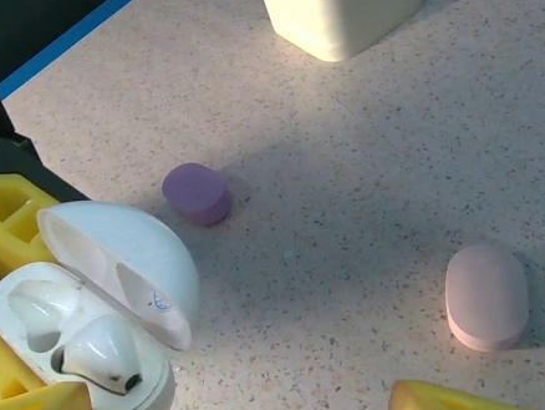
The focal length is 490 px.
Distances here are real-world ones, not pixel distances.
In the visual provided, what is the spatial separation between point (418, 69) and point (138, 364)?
0.386 meters

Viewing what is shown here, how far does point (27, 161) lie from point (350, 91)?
0.338m

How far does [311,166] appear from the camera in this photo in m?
0.392

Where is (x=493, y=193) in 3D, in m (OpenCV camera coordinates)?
(0.146, -0.007, 0.337)

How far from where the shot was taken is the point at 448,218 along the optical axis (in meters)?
0.334

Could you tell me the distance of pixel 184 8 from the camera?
1.964ft

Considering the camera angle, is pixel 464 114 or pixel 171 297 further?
pixel 464 114

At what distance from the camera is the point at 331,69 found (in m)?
0.456

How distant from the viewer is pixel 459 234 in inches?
12.80

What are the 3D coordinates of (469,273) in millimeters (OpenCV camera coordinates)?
(110, 39, 281)

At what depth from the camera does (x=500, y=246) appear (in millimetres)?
313

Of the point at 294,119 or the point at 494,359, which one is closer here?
the point at 494,359

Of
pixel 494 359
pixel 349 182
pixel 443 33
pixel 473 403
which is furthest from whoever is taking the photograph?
pixel 443 33

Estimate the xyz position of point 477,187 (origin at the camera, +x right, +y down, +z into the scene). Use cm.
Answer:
(13.8, -1.1, 34.3)

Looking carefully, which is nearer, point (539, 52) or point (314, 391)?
point (314, 391)

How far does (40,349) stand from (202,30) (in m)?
0.510

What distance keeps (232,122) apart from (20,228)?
0.340 metres

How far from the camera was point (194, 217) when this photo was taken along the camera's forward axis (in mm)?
373

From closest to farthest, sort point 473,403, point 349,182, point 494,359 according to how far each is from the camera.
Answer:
1. point 473,403
2. point 494,359
3. point 349,182

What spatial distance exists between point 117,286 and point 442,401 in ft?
0.227

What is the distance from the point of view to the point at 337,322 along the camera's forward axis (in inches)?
12.21

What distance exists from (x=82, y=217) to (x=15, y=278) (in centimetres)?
2.4

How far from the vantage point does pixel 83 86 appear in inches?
21.94
